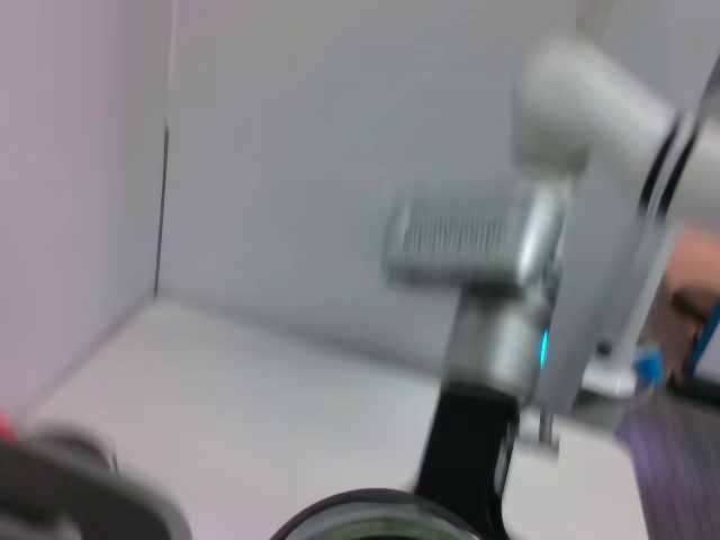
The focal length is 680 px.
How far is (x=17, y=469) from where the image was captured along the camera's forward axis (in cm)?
35.7

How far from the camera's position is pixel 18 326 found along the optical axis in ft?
1.99

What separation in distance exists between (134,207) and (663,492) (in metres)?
1.85

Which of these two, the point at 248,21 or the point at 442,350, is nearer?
the point at 248,21

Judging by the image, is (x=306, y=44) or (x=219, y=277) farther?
(x=219, y=277)

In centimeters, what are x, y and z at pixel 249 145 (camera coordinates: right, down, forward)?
(-11.7, -14.5, 77.5)

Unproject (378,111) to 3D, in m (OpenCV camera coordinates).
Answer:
(0.028, -0.175, 0.740)

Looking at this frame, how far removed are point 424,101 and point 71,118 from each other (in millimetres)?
348

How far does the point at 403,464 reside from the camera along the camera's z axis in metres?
0.69

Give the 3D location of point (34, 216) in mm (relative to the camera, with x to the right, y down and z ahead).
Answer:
(-266, -48, 579)

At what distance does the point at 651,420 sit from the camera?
2.35 m

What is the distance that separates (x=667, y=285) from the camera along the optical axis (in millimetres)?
3324

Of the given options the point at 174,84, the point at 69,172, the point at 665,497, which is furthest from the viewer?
the point at 665,497

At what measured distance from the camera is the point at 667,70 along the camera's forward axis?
2.248 feet

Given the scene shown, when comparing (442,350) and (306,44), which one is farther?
(442,350)

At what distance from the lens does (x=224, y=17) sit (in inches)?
28.26

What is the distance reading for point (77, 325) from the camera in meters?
0.70

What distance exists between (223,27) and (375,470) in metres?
0.48

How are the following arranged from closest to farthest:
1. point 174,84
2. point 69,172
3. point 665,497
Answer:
point 69,172, point 174,84, point 665,497

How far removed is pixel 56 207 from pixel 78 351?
17.9 centimetres

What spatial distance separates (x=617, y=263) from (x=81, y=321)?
1.934ft

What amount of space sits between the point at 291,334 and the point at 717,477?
1836 mm

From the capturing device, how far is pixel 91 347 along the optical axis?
746mm
